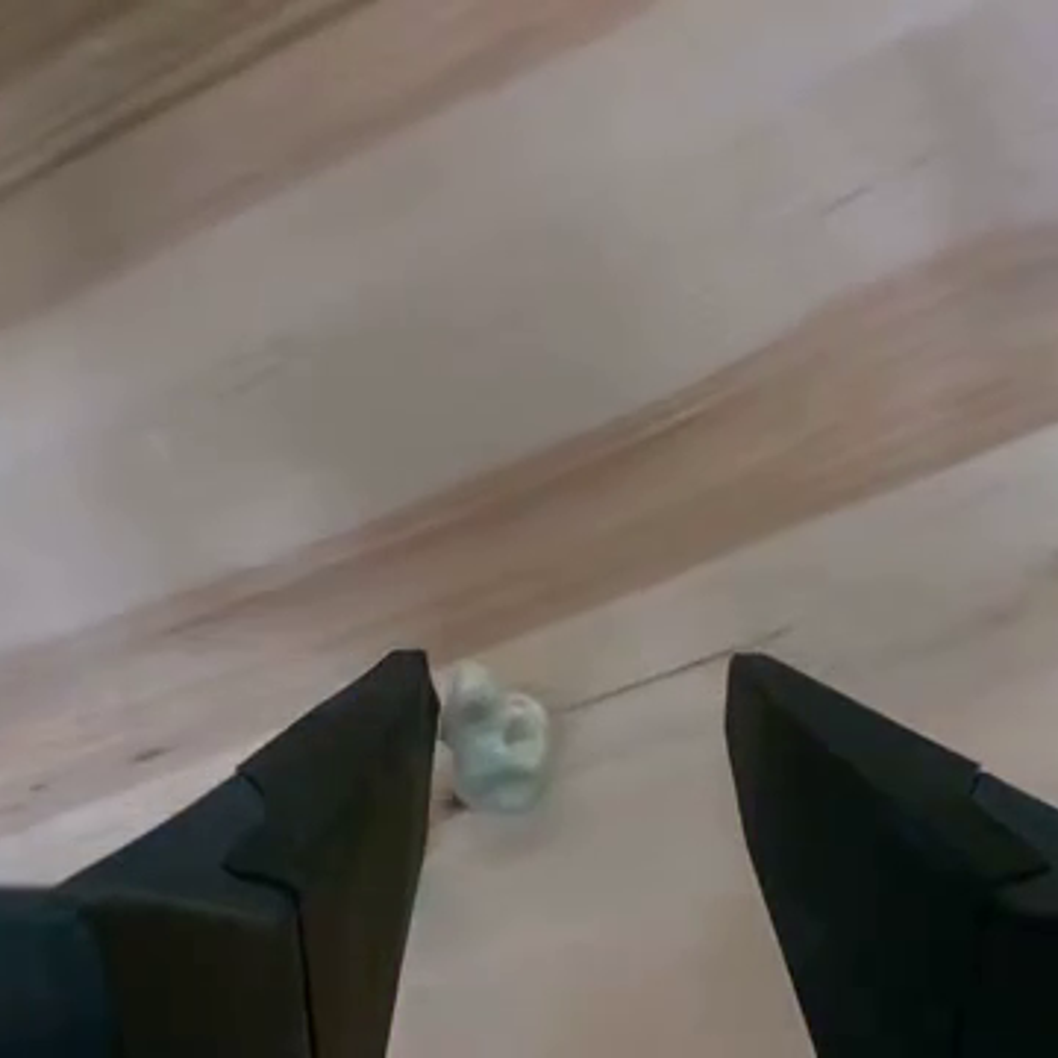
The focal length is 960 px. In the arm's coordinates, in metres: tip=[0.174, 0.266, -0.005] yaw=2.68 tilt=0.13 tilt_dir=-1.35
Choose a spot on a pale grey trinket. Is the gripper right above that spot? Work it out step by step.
Pale grey trinket: pixel (501, 739)
Spot straight below the gripper: (593, 697)
Offset right in the picture ≈ -0.011 m
Offset up in the picture ≈ -0.005 m
Picture right, in the arm's axes = (cos(yaw), sin(yaw)) = (cos(2.68), sin(2.68)) = (-0.895, 0.445)
Picture up, in the arm's axes = (-sin(yaw), cos(yaw)) = (-0.445, -0.895)
Move = offset right × picture right + offset up × picture up = -0.011 × (-0.895, 0.445) + (-0.005) × (-0.445, -0.895) = (0.012, 0.000) m
Goal = tip + move = (0.174, 0.266) + (0.012, 0.000) = (0.186, 0.266) m
Distance to move = √(0.012² + 0.000²) = 0.012 m
Lined up (within 0.02 m)? 0.012 < 0.02, so yes
